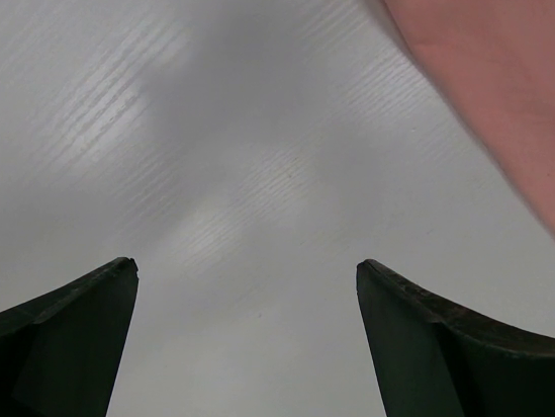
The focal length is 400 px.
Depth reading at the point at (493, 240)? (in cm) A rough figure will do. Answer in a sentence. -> The distance between the camera and the point at (493, 240) comes out to 28 centimeters.
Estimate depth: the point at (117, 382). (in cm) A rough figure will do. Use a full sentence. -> The point at (117, 382) appears at a camera distance of 28 centimeters.
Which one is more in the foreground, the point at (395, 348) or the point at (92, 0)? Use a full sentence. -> In this photo, of the point at (395, 348) and the point at (92, 0), the one closer to the camera is the point at (395, 348).
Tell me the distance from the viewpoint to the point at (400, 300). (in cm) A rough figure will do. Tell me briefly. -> The depth of the point at (400, 300) is 10 centimeters.
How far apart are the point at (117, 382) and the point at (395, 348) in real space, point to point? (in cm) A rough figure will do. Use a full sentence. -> The segment joining the point at (117, 382) and the point at (395, 348) has a length of 24 centimeters.
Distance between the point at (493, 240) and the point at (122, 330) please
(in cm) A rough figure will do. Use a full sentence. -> The point at (493, 240) and the point at (122, 330) sit about 25 centimeters from each other.
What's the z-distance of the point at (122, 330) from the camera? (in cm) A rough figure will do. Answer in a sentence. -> The distance between the camera and the point at (122, 330) comes out to 13 centimeters.
